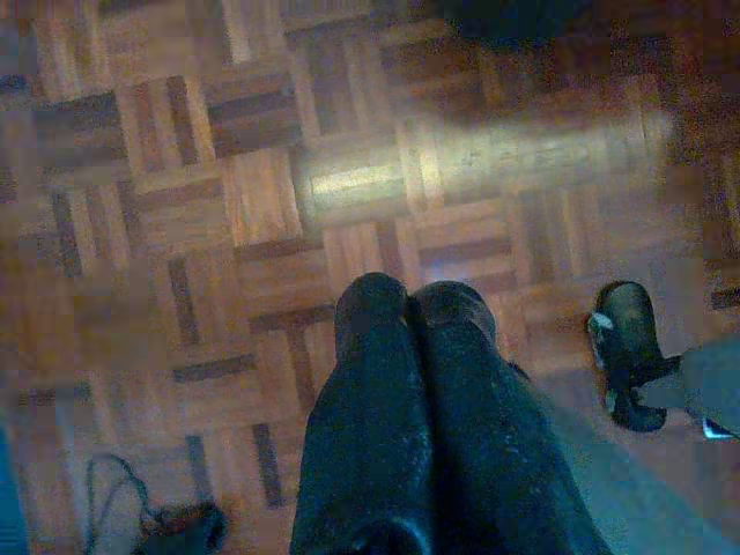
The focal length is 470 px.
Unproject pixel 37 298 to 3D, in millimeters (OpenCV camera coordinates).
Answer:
(-490, 31, 677)

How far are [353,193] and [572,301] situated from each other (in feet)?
1.090

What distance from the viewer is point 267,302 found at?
2.143ft

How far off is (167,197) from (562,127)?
54.9cm

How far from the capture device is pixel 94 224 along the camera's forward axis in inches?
26.12

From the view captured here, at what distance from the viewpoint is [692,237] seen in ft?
2.018

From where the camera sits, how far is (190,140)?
0.647m

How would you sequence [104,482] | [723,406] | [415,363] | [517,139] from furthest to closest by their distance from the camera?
[104,482] > [517,139] > [723,406] > [415,363]

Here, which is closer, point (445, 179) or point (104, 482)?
point (445, 179)

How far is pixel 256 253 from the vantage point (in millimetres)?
650

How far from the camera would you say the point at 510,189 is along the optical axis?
2.052 ft

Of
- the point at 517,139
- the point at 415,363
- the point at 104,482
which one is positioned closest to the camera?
the point at 415,363

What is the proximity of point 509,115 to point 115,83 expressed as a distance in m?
0.546

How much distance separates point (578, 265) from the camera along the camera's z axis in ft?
2.057

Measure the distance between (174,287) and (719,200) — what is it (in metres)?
0.750

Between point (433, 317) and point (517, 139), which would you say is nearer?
point (433, 317)

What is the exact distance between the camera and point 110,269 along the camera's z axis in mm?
666

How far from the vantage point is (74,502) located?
0.698 metres

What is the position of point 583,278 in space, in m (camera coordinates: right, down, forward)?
(0.284, 0.001, 0.628)

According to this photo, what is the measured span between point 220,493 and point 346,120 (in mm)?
561

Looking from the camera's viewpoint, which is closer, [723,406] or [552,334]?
[723,406]

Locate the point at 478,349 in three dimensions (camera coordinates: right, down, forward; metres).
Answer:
(0.015, 0.010, 0.068)

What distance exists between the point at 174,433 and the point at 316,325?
10.43 inches
